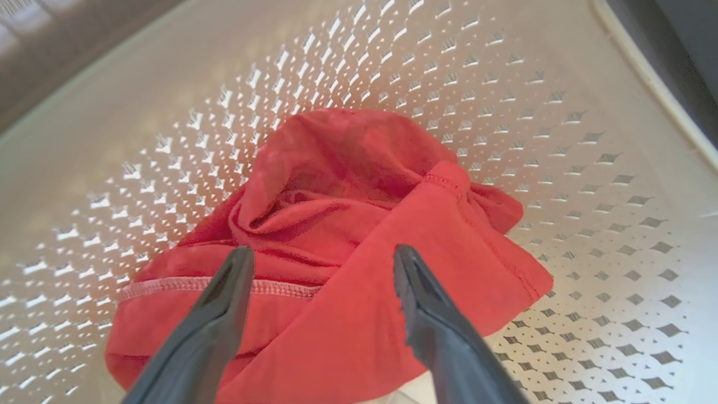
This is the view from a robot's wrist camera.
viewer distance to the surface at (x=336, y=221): 18 centimetres
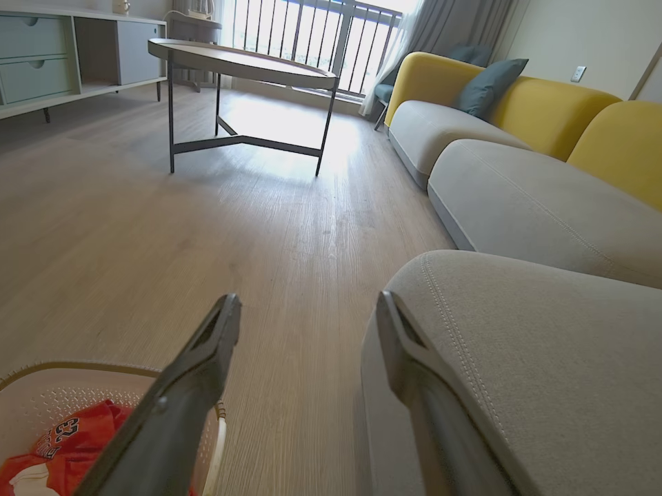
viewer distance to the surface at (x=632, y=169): 127 centimetres
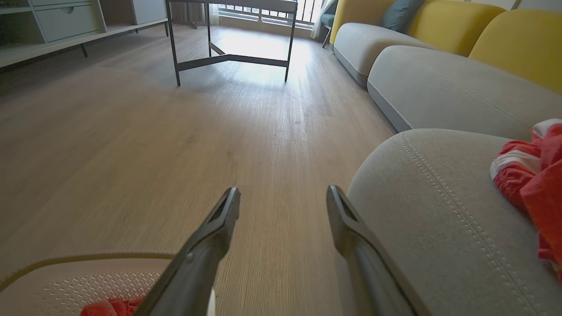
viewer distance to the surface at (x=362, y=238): 8 centimetres
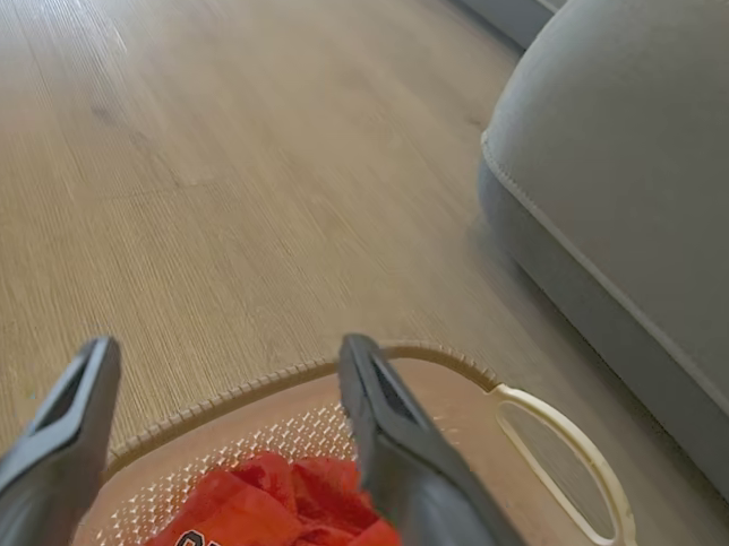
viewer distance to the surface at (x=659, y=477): 57 centimetres
